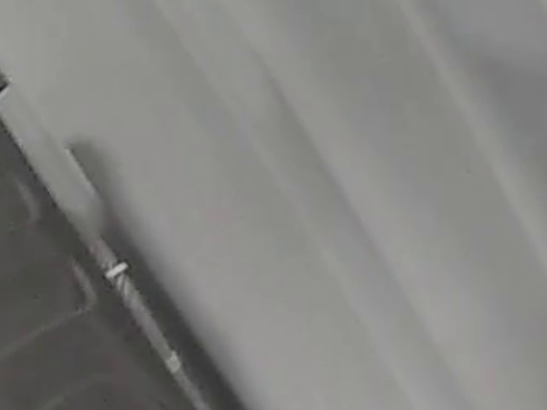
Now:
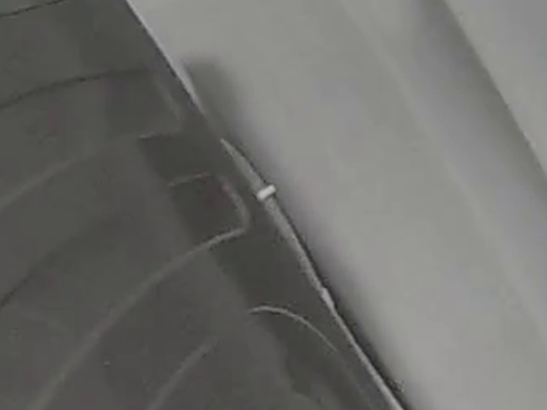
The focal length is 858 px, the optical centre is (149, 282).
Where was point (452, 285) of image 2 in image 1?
[312, 341]
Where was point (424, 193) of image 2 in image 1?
[285, 258]
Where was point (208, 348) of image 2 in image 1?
out of view
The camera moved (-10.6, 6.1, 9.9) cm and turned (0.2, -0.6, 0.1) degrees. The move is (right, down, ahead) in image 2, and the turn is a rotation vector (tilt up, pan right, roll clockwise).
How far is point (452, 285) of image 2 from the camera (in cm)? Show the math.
Match in image 1: (312, 341)
Lens distortion: too large to triangulate
Depth ≈ 77.7 cm
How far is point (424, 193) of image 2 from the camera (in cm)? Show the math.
Match in image 1: (285, 258)
Lens distortion: too large to triangulate
Depth ≈ 77.0 cm
